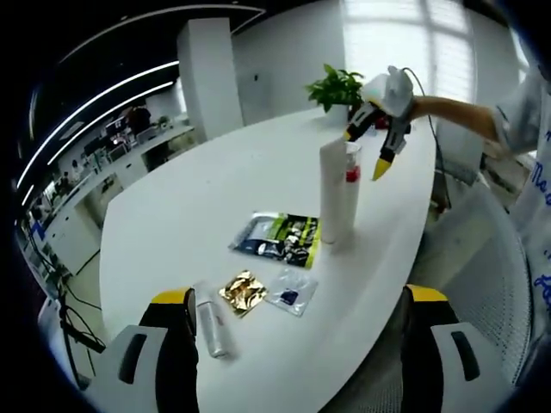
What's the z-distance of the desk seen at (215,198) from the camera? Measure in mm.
471
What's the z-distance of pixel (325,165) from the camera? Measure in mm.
192
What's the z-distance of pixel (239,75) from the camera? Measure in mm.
2550
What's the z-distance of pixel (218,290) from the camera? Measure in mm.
261
